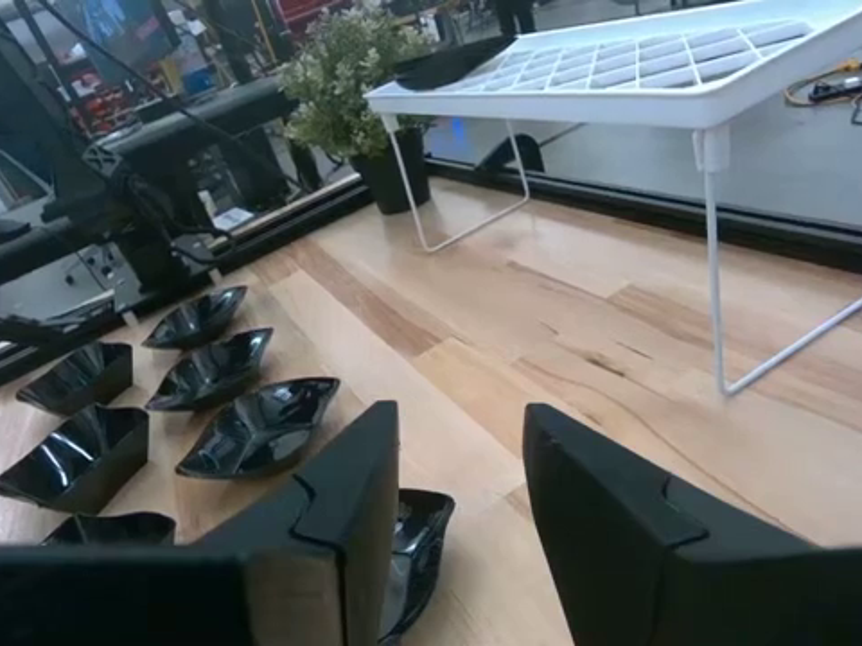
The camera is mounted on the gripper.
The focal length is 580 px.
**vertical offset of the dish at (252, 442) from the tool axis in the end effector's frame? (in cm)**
Move 13.7 centimeters down.

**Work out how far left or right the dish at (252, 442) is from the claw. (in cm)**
Roughly 10.5 centimeters left for the dish at (252, 442).

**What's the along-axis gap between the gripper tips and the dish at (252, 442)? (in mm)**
Looks like 213 millimeters.

